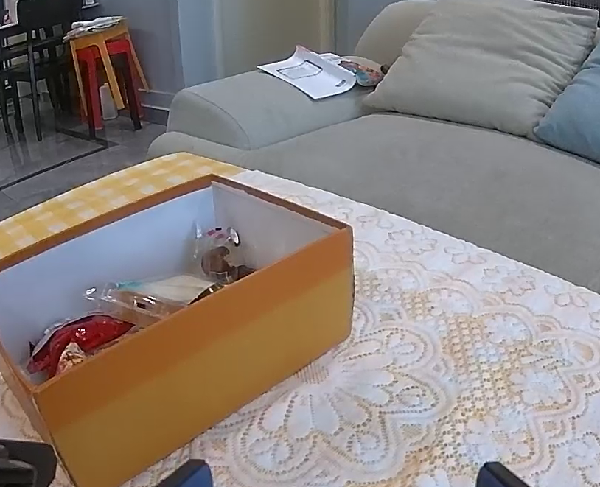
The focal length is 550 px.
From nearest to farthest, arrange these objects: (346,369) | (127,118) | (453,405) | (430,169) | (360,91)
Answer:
(453,405) < (346,369) < (430,169) < (360,91) < (127,118)

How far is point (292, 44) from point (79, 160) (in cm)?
138.8

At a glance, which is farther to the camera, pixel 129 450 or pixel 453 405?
pixel 453 405

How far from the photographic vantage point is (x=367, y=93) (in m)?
1.327

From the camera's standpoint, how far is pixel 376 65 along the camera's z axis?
1.486 m

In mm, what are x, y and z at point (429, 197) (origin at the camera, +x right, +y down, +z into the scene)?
(191, -71, 810)

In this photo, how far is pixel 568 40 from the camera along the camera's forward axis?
1.080 meters

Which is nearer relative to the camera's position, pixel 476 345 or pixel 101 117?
pixel 476 345

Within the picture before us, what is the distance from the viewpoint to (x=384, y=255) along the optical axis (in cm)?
65.3

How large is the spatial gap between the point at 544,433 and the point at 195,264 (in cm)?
40.7

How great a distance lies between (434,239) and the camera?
26.86 inches

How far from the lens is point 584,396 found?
0.421 m

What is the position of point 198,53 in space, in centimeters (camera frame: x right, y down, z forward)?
(-50.7, -95.4, 260.2)

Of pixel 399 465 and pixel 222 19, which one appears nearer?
pixel 399 465

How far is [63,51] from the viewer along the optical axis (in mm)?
2911

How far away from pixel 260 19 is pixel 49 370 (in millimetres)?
2751

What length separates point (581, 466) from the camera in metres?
0.356

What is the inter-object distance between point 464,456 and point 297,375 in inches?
6.37

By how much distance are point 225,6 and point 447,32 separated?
1.736 meters

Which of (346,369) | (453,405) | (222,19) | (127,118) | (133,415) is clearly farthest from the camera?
(127,118)

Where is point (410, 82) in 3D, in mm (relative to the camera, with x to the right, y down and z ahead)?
(239, -366, 1187)

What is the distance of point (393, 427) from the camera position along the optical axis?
407mm

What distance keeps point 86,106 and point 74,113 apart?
0.476 m
